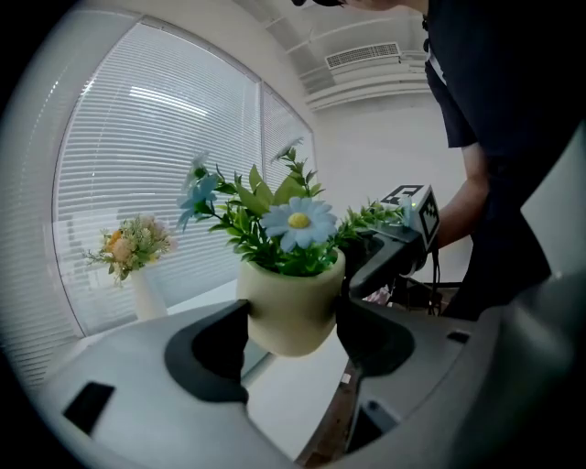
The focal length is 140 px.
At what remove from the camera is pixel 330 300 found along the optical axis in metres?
0.082

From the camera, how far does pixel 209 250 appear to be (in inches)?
23.80

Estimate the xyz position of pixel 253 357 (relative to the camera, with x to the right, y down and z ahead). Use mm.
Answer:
(-142, 428, 366)

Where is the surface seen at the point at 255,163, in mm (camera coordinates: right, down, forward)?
(-262, -476, 860)

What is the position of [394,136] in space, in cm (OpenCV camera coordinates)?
(125.9, -121.9, 130.0)

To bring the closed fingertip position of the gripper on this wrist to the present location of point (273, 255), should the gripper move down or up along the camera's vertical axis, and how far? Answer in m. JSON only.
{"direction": "up", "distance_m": 0.040}

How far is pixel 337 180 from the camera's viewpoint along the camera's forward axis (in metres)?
1.683

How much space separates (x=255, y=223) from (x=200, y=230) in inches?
25.21

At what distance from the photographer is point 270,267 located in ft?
0.266

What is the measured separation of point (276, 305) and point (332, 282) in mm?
36

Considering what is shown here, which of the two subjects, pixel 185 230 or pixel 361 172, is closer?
pixel 185 230

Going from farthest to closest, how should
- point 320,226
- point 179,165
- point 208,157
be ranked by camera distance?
point 208,157 > point 179,165 > point 320,226

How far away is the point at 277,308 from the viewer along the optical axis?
0.074 m

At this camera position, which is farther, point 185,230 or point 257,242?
point 185,230

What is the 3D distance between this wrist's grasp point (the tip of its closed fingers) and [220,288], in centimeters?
64.2

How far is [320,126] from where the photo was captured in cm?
171.3

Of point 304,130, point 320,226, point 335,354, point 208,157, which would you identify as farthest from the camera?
point 304,130

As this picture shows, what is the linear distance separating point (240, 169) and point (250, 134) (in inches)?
11.62

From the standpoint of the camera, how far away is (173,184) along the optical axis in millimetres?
452

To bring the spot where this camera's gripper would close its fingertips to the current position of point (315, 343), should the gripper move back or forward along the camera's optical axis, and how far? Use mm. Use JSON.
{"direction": "back", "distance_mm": 22}

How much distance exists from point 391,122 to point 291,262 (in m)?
2.289

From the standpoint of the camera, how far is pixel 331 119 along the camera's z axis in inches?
64.13

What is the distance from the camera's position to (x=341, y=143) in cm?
160.9

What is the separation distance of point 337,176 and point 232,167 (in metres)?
1.383

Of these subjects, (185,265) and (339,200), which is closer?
(185,265)

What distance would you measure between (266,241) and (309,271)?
0.031 m

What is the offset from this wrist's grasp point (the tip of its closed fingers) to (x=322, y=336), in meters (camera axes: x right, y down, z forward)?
(0.014, 0.026, -0.020)
